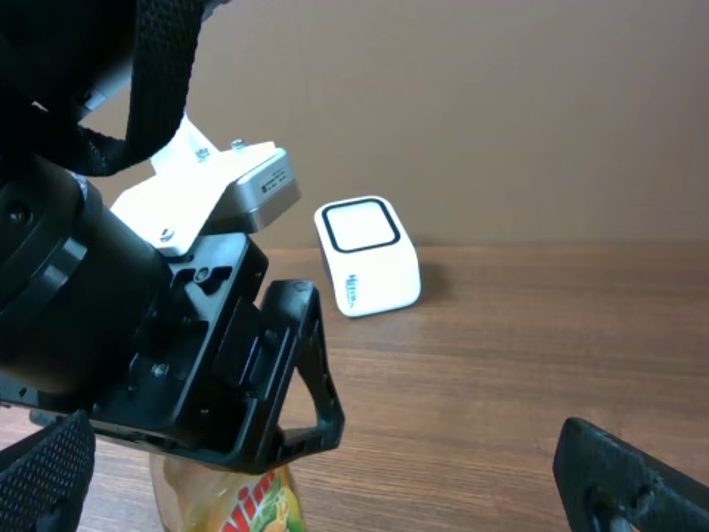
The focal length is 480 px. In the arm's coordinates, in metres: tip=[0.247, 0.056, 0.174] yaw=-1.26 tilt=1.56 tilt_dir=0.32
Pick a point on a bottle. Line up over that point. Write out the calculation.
Bottle: at (213, 501)
Spot straight below the gripper: below the image
Error right in the image ≈ -0.056 m
Error up in the image ≈ 0.059 m
Image right, in the arm's axes = (cos(yaw), sin(yaw)) = (cos(-1.26), sin(-1.26)) = (0.306, -0.952)
Image up, in the arm's axes = (-sin(yaw), cos(yaw)) = (0.952, 0.306)
Move = error right × image right + error up × image up = -0.056 × (0.306, -0.952) + 0.059 × (0.952, 0.306) = (0.039, 0.071) m
Target = tip + move = (0.247, 0.056) + (0.039, 0.071) = (0.286, 0.127) m
Length of the move = √(0.039² + 0.071²) = 0.081 m
Already lined up (within 0.02 m)? 0.081 ≥ 0.02, so no
